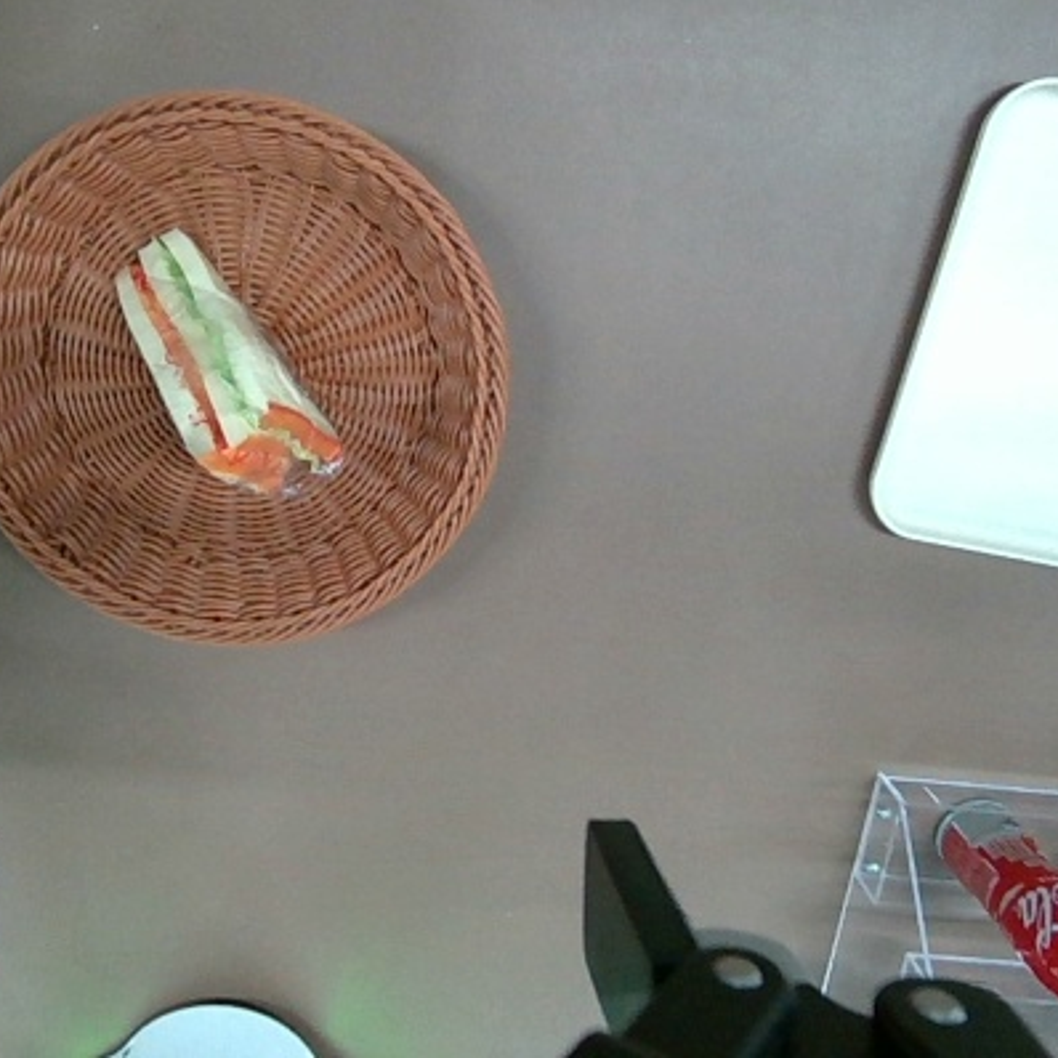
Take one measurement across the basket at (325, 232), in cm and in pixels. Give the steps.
Actual span ≈ 28.5 cm
Opposite edges: (225, 94), (225, 641)
Span in the image = 641 − 94 = 547 px
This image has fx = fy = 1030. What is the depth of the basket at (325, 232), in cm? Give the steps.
Depth = focal length × actual span ÷ span in the image = 1030 × 28.5 ÷ 547 = 53.7 cm
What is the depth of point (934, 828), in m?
0.653
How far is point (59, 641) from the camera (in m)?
0.618
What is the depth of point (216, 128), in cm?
52.1
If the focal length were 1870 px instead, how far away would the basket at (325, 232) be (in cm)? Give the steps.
Depth = focal length × actual span ÷ span in the image = 1870 × 28.5 ÷ 547 = 97.4 cm
